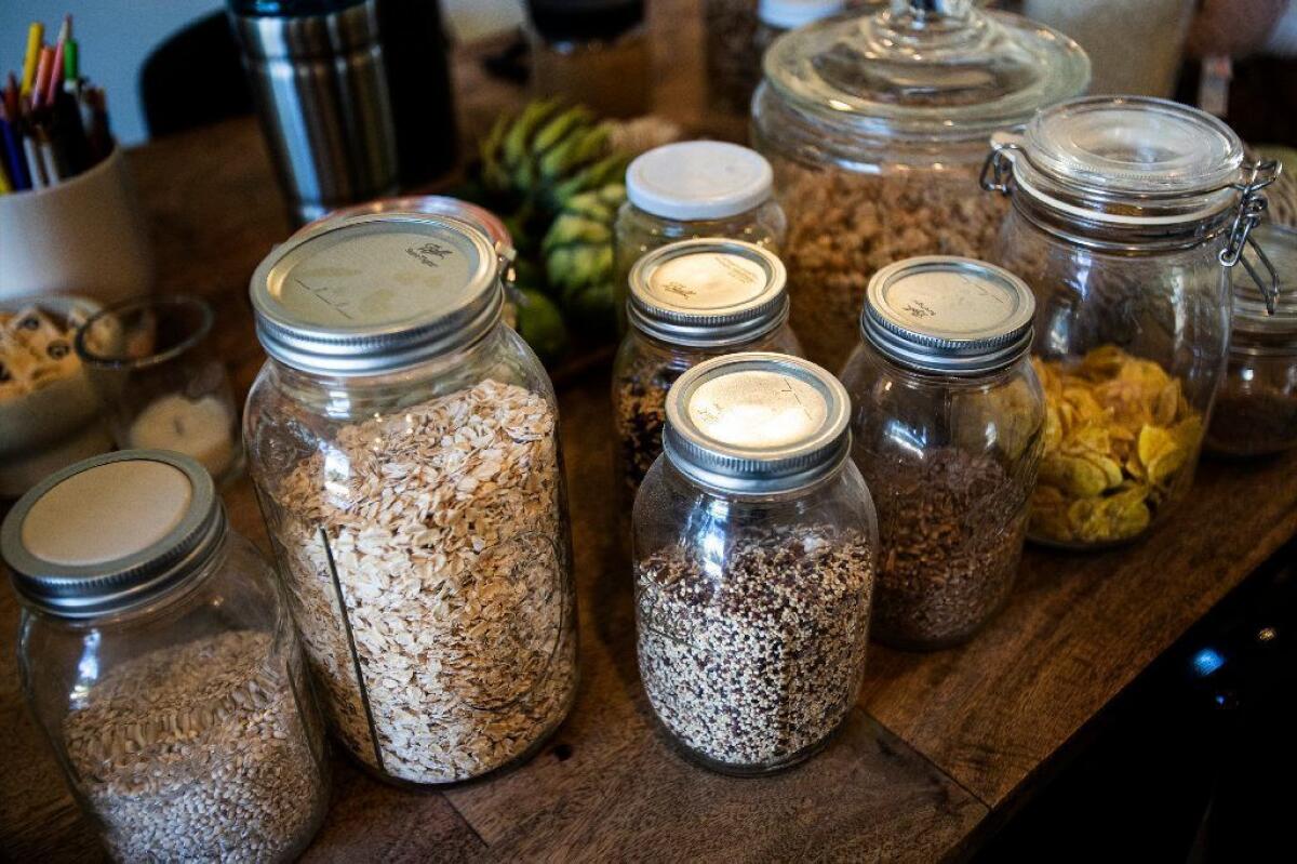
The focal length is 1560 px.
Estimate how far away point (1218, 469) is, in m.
0.775
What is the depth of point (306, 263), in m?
0.575
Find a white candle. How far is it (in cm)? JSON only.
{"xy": [187, 429], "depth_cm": 79.1}
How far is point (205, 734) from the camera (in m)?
0.562
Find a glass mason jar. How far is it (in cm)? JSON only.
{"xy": [415, 494], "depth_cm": 55.6}
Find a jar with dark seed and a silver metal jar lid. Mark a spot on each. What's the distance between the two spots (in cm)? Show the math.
Jar with dark seed: pixel (754, 563), depth ~ 57.8 cm
Silver metal jar lid: pixel (376, 293), depth ~ 55.5 cm
Offset across the image ~ 16.8 cm
Depth offset = 57.8 - 55.5 = 2.3 cm
Total distance = sqrt(offset across the image**2 + depth offset**2) = sqrt(16.8**2 + 2.3**2) = 17.0 cm
